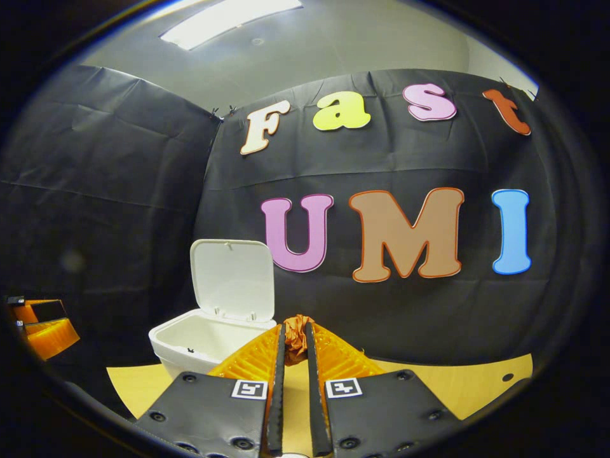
Question: Please report the distance between the lens and the point at (336,165).
Answer: 70.8 cm

Question: Please report the distance between the lens and the point at (291,183).
Answer: 79.6 cm

Question: Please report the distance between the lens and the point at (311,184).
Answer: 75.2 cm

Question: Please report the distance between the lens and the point at (286,268).
Answer: 77.0 cm

Question: Please report the distance between the lens and the point at (454,310).
Answer: 45.7 cm

